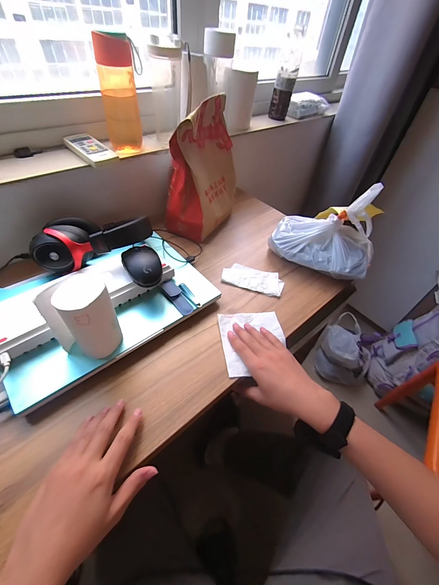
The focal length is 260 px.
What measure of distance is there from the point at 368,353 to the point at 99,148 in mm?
1355

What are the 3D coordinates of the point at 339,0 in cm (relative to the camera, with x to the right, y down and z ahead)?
(41.5, -101.2, 90.8)

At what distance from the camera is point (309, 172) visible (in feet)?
3.66

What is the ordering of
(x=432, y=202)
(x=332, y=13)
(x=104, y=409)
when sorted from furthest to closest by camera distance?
(x=432, y=202) > (x=332, y=13) > (x=104, y=409)

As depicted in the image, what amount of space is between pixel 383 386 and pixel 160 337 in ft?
3.82

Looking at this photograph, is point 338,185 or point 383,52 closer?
point 383,52

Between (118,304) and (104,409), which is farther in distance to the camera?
(118,304)

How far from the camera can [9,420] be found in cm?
35.2

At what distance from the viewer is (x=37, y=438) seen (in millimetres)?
345

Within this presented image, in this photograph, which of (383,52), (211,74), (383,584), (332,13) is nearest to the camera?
(383,584)

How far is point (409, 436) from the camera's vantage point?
1141 millimetres

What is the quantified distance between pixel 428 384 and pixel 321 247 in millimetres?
879

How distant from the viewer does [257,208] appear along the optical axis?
31.19 inches

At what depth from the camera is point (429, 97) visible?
106.8 cm

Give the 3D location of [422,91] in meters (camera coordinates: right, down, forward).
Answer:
(0.696, -0.689, 0.898)

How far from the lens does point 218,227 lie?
2.327 ft

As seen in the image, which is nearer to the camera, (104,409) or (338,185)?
(104,409)

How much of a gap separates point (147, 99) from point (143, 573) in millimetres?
901

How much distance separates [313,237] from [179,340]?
1.197 ft

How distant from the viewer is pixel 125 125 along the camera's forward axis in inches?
21.76

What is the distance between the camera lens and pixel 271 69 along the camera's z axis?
79.9 centimetres

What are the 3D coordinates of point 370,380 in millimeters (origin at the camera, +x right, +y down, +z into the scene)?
(725, 424, 1260)

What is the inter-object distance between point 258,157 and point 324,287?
29.40 inches
